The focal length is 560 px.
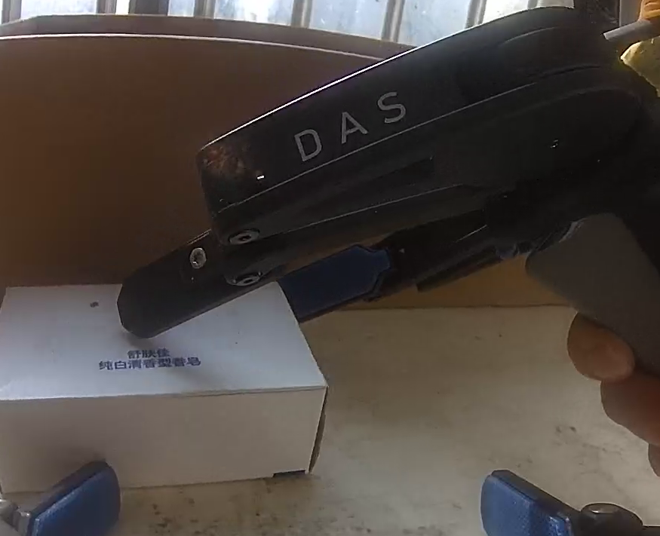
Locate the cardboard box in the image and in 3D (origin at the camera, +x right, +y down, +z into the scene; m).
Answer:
[56,160], at (-0.106, -0.045, 0.202)

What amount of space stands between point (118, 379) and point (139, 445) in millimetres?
20

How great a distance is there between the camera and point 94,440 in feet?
0.45

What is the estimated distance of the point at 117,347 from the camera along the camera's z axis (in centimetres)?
15.5

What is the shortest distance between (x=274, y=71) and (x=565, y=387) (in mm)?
185

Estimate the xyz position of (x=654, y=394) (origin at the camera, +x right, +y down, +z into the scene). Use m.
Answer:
(0.075, 0.027, 0.112)

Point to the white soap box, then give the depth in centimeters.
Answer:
(155, 387), 14.2 centimeters

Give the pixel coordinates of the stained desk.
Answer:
(397, 387)

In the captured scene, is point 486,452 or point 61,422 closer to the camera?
point 61,422

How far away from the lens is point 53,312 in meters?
0.16

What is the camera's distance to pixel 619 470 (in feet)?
0.62

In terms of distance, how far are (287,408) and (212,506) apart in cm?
3.7

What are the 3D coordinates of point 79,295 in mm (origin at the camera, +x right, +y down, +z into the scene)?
(-83, 7, 175)

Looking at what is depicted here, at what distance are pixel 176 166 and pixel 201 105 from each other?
2.7cm

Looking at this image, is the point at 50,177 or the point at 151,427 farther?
the point at 50,177

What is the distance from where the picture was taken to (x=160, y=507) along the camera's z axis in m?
0.14

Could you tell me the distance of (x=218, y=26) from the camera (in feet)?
1.49

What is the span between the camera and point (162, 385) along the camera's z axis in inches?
5.67

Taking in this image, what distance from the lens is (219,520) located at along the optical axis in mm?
146

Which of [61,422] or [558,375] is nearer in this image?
[61,422]
